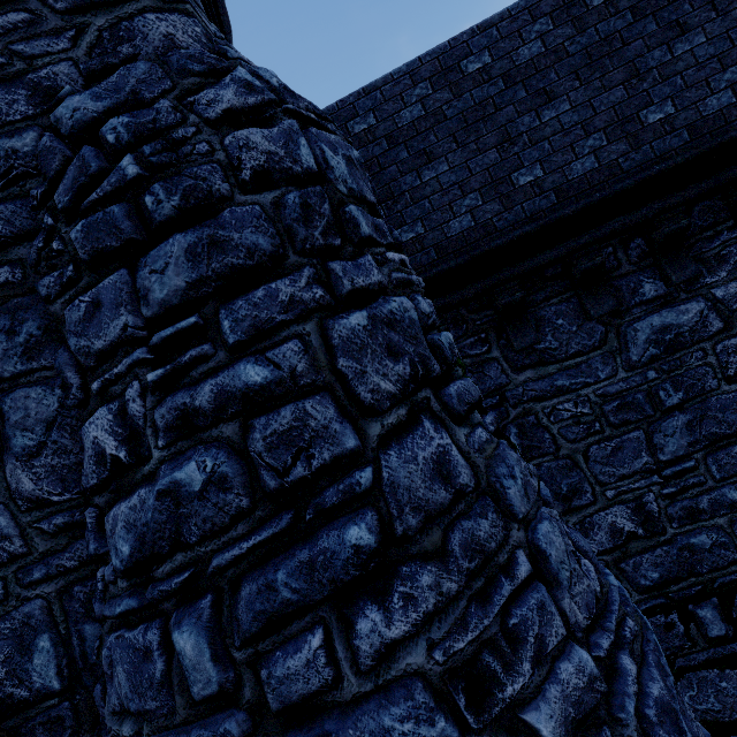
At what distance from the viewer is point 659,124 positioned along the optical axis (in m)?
4.17

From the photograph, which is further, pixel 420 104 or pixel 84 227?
pixel 420 104

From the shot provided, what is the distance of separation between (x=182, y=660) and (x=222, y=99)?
3.22m

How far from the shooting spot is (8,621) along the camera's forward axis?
222 centimetres

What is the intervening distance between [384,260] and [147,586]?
241cm

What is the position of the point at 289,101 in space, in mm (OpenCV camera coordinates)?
(-567, -1915, 2646)

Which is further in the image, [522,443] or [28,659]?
[522,443]

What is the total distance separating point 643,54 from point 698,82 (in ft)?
2.22

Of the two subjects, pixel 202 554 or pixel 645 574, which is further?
pixel 645 574

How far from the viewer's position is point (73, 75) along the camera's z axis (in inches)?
99.9

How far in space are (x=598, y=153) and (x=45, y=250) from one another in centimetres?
538

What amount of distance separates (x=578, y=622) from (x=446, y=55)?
18.9 feet

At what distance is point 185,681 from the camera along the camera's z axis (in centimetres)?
179

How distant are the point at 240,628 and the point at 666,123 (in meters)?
6.13

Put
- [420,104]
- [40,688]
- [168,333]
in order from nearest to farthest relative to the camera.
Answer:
[168,333], [40,688], [420,104]

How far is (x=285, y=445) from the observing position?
195cm

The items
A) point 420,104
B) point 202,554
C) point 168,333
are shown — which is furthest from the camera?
point 420,104

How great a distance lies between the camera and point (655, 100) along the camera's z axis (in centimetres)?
417

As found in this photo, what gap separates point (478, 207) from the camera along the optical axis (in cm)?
445

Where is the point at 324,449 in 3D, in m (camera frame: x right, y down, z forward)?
(-0.23, 0.43, 1.95)

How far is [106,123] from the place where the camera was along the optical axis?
2.29 meters

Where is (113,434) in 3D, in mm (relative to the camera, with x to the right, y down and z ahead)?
(-1498, 389, 2164)

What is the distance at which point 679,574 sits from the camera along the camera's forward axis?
4688 mm
